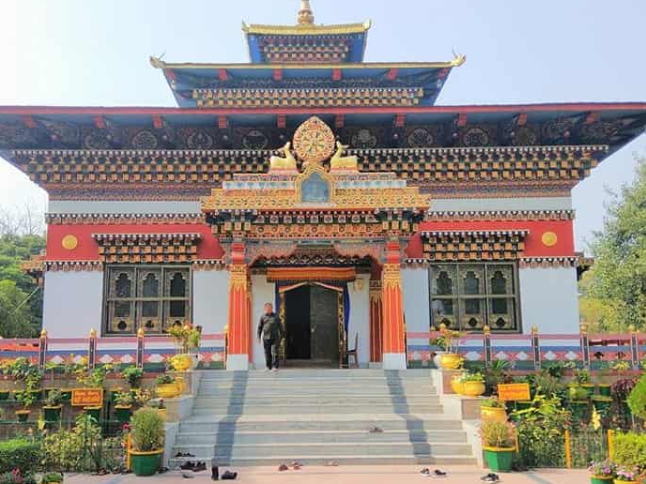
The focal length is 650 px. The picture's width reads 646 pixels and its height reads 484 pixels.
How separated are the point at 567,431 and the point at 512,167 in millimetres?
8758

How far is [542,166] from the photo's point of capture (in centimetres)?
1806

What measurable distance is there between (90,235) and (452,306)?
10017mm

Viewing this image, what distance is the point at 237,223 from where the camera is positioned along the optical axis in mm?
15107

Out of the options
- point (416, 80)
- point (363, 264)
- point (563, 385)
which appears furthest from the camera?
point (416, 80)

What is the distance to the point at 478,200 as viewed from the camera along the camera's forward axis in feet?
59.6

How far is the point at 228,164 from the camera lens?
58.8 feet

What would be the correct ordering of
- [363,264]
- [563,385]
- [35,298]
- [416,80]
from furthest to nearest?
[35,298] → [416,80] → [363,264] → [563,385]

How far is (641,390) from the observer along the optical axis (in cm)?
893

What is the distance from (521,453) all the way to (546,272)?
8101 mm

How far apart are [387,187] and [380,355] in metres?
4.71

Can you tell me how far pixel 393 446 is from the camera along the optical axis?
447 inches

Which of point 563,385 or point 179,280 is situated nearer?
point 563,385

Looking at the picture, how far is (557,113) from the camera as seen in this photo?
1781cm

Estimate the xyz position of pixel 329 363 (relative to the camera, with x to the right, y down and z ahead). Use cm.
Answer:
(16, 336, 1811)

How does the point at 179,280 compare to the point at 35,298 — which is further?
the point at 35,298

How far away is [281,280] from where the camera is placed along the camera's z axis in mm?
17874

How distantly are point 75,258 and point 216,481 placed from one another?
9.74 metres

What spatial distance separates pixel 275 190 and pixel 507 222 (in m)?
6.83

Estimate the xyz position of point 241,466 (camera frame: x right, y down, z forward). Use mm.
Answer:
(-1359, 3756, 10926)

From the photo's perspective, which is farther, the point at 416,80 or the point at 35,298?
the point at 35,298

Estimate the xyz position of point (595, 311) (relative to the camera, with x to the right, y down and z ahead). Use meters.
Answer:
(20.84, 5.34, 50.73)

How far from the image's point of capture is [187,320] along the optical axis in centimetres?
1754
